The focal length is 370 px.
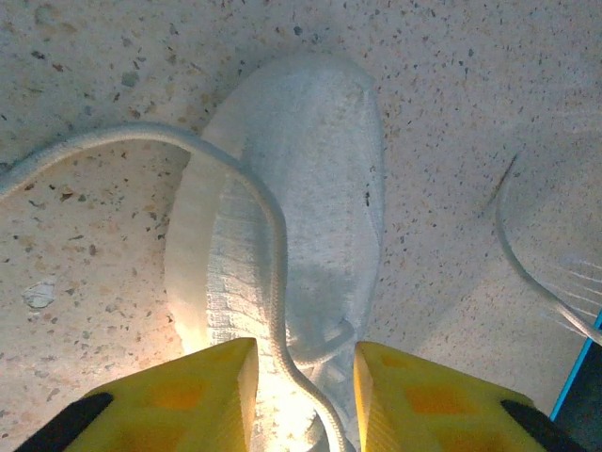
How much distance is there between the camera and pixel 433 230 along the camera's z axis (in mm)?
221

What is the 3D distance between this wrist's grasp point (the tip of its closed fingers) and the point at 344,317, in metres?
0.056

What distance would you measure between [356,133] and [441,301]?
0.556 feet

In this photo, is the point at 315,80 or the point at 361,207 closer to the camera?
the point at 315,80

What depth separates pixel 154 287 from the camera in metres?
0.132

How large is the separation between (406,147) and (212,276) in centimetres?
12.2

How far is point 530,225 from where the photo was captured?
0.299 meters

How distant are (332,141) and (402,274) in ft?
0.392

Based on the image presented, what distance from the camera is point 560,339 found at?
1.456 ft

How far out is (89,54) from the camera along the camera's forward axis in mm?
102

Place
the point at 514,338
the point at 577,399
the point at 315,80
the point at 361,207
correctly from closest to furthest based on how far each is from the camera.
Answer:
the point at 315,80, the point at 361,207, the point at 514,338, the point at 577,399

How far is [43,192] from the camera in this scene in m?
0.105

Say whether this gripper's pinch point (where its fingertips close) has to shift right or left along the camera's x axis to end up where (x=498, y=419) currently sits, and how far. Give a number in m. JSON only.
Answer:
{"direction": "right", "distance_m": 0.030}

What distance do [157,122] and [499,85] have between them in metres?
0.200

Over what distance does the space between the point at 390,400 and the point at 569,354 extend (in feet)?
1.869

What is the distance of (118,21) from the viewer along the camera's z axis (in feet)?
0.338

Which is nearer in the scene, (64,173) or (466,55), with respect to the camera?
(64,173)

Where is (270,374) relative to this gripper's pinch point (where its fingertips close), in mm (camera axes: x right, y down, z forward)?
(-11, 15, 28)

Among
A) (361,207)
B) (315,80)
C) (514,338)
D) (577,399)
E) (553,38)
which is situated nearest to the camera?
(315,80)

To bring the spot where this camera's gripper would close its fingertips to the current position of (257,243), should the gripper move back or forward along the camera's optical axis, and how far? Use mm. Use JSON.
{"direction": "forward", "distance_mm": 23}

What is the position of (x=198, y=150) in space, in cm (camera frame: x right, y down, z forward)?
(-3.3, -2.4, 11.9)

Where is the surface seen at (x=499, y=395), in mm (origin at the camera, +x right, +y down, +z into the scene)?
(35, 30, 64)

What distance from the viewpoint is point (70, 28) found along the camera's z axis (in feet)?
0.320

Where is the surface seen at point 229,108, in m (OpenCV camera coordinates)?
(-0.023, -0.037, 0.117)

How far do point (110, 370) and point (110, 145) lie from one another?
0.080 metres

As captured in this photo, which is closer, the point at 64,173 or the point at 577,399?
the point at 64,173

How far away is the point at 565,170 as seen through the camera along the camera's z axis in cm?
30.8
